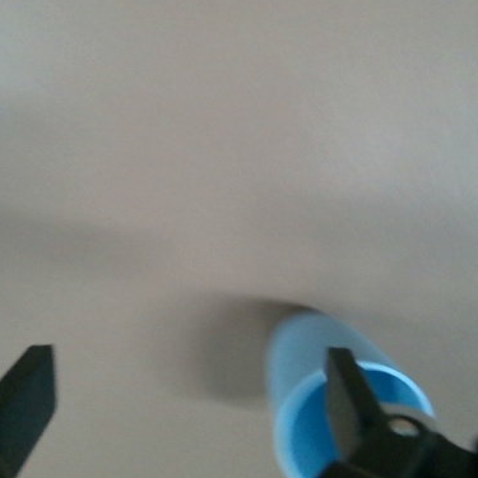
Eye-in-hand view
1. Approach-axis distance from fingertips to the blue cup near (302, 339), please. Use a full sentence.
Looking down the gripper's axis, the fingertips are behind the blue cup near (302, 339) by 11.0 cm.
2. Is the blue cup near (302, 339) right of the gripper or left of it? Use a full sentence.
The blue cup near (302, 339) lies to the gripper's right.
